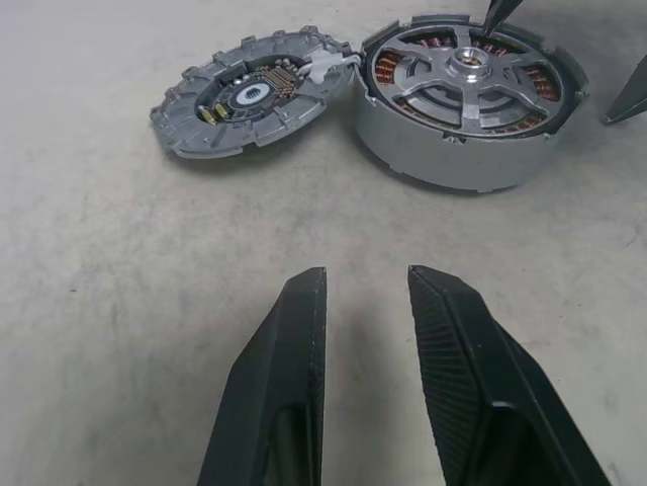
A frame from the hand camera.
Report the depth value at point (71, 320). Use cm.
11.2 centimeters

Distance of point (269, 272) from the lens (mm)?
120 millimeters

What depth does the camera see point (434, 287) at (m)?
0.077 meters

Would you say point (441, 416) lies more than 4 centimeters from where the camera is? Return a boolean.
True

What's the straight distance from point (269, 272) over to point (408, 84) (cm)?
8.2 centimeters

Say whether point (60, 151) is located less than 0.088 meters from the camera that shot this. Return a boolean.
False

